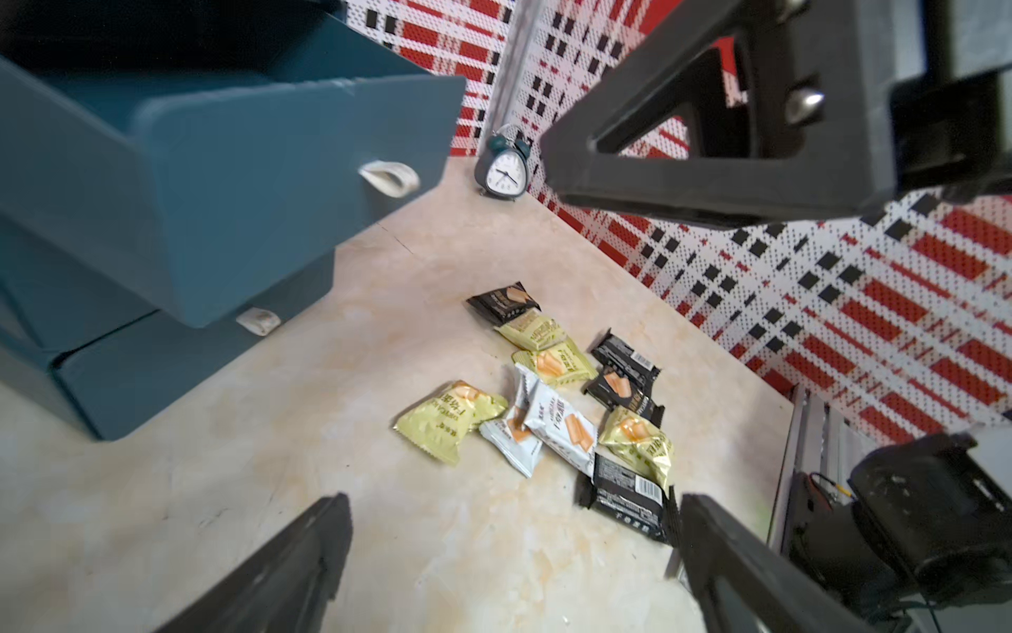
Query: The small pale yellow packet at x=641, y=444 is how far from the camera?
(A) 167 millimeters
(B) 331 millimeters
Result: B
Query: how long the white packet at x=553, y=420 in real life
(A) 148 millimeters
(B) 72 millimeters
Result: B
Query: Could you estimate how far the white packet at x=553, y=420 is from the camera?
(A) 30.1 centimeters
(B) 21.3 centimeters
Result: A
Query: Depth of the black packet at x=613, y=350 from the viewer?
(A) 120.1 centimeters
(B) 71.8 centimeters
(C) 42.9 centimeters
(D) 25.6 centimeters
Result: C
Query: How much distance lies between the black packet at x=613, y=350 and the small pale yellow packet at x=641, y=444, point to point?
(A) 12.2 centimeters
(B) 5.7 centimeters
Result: A
